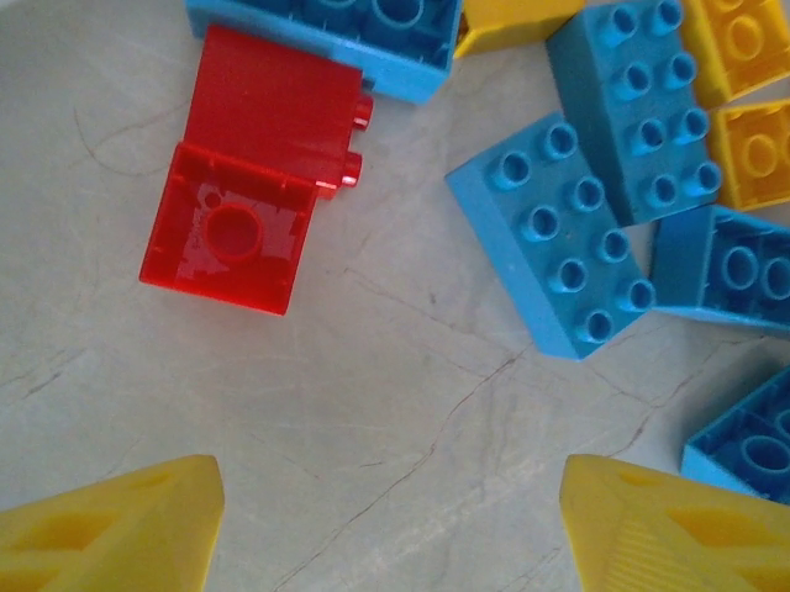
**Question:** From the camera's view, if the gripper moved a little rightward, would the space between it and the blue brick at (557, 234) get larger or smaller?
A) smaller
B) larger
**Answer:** A)

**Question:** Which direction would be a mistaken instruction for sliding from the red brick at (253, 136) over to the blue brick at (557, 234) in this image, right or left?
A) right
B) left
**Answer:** B)

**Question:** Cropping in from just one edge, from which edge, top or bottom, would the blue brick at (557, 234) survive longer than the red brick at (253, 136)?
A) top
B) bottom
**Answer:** A)

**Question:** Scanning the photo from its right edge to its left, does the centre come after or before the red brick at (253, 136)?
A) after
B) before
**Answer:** B)

